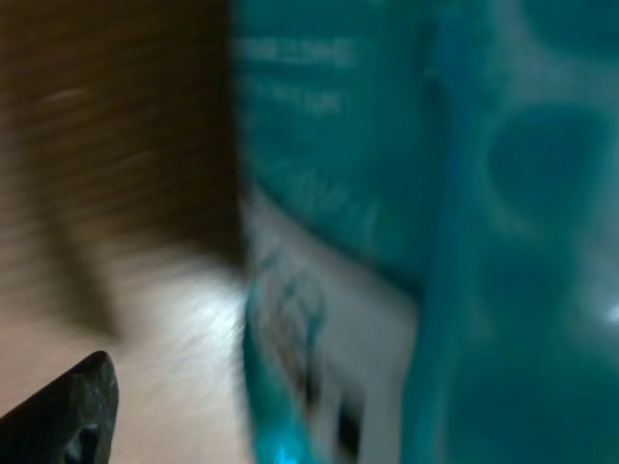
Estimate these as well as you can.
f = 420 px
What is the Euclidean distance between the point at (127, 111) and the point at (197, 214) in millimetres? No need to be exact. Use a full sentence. Taking depth into account, the point at (127, 111) and the point at (197, 214) are 27 millimeters apart.
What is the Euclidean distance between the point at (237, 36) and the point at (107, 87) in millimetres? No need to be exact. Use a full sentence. Taking depth into account, the point at (237, 36) and the point at (107, 87) are 29 millimeters apart.
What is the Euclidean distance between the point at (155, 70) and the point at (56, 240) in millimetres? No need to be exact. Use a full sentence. Taking depth into account, the point at (155, 70) and the point at (56, 240) are 47 millimeters apart.
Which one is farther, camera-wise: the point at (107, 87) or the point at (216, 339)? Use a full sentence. Ranking the point at (107, 87) and the point at (216, 339) by depth, the farther comes out as the point at (216, 339).
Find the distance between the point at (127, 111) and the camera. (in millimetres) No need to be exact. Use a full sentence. The depth at the point at (127, 111) is 85 millimeters.
